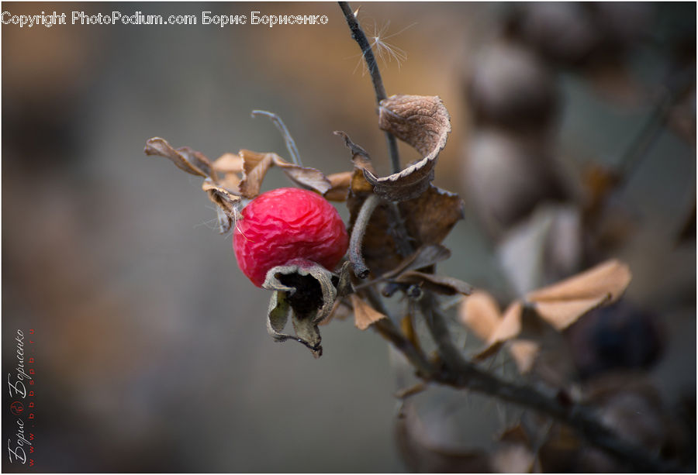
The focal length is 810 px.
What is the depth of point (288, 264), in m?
0.10
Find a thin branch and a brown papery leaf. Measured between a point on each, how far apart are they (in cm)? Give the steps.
Thin branch: pixel (532, 397), depth ≈ 12.1 cm
Brown papery leaf: pixel (581, 294), depth ≈ 13.0 cm
Difference in the image plane ≈ 1.8 cm
Depth difference = 13.0 − 12.1 = 0.9 cm
Distance = √(difference in the image plane² + depth difference²) = √(1.8² + 0.9²) = 2.0 cm
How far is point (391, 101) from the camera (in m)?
0.10
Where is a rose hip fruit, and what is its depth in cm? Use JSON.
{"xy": [287, 232], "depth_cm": 9.6}
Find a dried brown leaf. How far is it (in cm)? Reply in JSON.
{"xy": [406, 214], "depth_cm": 10.7}
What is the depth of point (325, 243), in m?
0.10
